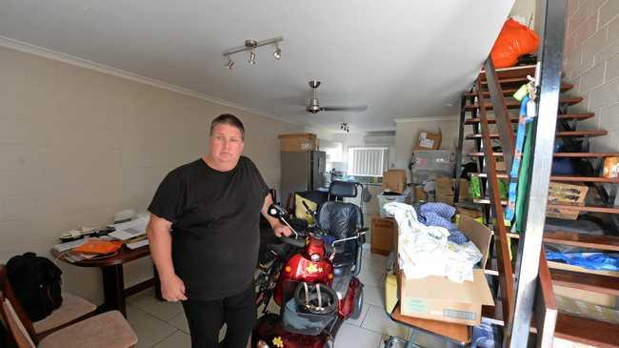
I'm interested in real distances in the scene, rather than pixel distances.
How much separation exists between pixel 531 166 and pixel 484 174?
1.12 metres

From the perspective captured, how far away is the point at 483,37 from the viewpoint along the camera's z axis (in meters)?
1.61

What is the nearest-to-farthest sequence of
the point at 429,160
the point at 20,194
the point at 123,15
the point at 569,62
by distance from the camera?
the point at 123,15 → the point at 20,194 → the point at 569,62 → the point at 429,160

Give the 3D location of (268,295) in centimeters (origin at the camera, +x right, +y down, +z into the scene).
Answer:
(-31, 92, 175)

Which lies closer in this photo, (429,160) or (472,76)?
(472,76)

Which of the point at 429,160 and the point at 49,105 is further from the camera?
the point at 429,160

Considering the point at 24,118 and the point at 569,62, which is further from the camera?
the point at 569,62

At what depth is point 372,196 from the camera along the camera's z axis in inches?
212

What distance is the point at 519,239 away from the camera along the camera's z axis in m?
0.88

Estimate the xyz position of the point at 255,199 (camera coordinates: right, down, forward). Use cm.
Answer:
(-28, 13, 118)

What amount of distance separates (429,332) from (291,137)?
374 centimetres

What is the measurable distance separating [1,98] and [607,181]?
418 cm

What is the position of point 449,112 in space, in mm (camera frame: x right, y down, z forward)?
(2441, -1066, 4031)

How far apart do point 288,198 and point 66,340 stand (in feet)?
11.1

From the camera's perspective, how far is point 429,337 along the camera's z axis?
73.5 inches

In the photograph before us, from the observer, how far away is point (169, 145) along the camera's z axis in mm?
2818

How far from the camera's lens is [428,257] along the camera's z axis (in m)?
1.32

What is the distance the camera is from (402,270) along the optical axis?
1.35 m

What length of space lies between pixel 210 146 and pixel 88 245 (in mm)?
1488

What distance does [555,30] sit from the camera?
0.77 metres

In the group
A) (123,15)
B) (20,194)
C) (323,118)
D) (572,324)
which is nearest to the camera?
(572,324)

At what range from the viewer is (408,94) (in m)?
3.04

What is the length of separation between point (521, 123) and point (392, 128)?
5321mm
